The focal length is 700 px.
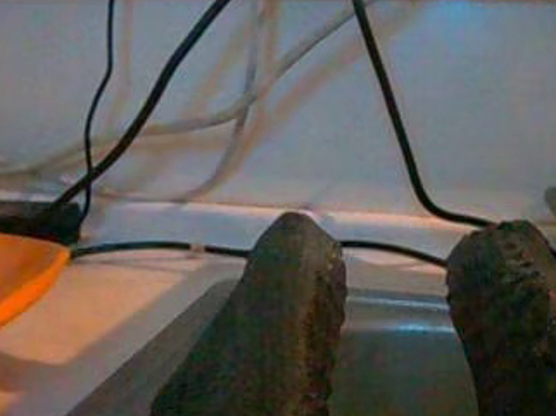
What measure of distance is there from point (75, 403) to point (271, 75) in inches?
9.46

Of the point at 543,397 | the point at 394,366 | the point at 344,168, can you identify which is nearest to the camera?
the point at 543,397

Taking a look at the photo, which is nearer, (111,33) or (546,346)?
(546,346)

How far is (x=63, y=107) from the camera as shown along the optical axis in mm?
546

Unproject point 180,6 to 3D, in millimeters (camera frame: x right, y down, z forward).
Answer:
(-68, -143, 495)

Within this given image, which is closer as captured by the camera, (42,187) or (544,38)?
(544,38)

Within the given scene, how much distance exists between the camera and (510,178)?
0.464m

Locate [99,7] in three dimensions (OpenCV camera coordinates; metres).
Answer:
(-0.128, -0.146, 0.516)

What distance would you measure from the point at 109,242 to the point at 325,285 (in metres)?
0.485

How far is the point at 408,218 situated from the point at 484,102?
3.95 inches

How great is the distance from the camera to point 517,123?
45.4cm

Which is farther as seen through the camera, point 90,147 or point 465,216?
point 90,147

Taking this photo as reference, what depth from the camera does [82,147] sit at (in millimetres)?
544

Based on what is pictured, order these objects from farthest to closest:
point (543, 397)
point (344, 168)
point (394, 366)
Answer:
point (344, 168), point (394, 366), point (543, 397)

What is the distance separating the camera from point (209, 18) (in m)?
0.440

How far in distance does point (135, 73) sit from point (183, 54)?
0.287ft

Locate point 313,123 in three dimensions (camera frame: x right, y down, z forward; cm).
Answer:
(2.7, -6.1, 49.8)

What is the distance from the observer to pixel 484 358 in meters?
0.083

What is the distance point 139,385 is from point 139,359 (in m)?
0.029

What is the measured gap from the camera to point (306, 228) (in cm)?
9.8

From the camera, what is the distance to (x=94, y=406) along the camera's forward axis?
335 millimetres

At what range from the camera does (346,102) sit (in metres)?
0.486
